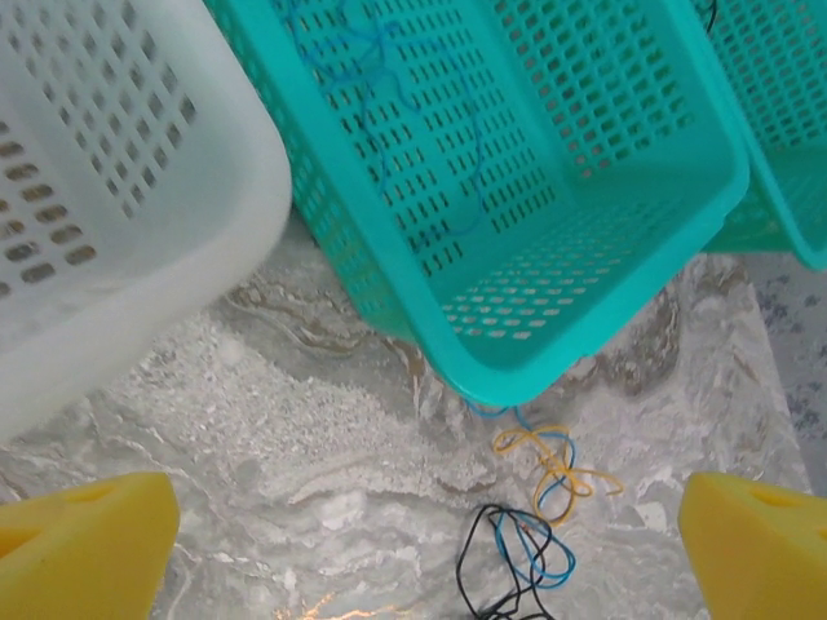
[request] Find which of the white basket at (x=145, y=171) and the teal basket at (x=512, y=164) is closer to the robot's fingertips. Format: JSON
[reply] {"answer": "white basket"}
